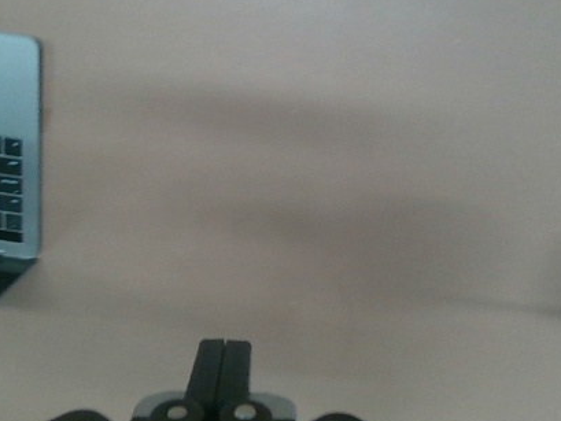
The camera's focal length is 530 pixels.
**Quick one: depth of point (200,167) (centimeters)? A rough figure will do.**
around 48 centimeters

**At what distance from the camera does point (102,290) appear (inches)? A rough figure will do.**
around 21 inches

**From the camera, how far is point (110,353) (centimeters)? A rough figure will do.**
around 55 centimeters

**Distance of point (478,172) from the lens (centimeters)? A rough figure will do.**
around 49 centimeters

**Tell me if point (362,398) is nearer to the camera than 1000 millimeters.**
yes

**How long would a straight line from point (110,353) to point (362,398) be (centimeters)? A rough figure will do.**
around 27 centimeters

